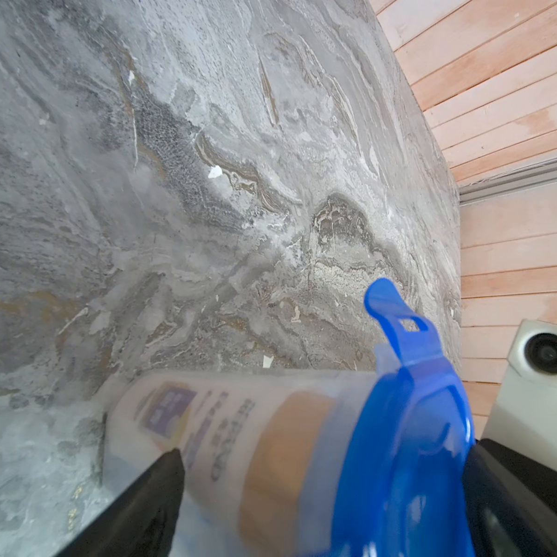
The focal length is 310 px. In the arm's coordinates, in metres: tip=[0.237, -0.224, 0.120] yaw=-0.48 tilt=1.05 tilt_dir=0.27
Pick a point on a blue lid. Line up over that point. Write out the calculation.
Blue lid: pixel (401, 495)
Where the gripper would land: (151, 412)
Gap right in the picture ≈ -0.004 m
Gap up in the picture ≈ -0.001 m
Picture right, in the arm's axes = (cos(yaw), sin(yaw)) = (cos(-0.48), sin(-0.48)) = (0.887, -0.462)
Picture up, in the arm's axes = (-sin(yaw), cos(yaw)) = (0.462, 0.887)
Move = gap right × picture right + gap up × picture up = -0.004 × (0.887, -0.462) + (-0.001) × (0.462, 0.887) = (-0.004, 0.001) m
Goal = tip + move = (0.237, -0.224) + (-0.004, 0.001) = (0.233, -0.223) m
Distance to move = √((-0.004)² + 0.001²) = 0.004 m
Already lined up (within 0.02 m)? 0.004 < 0.02, so yes
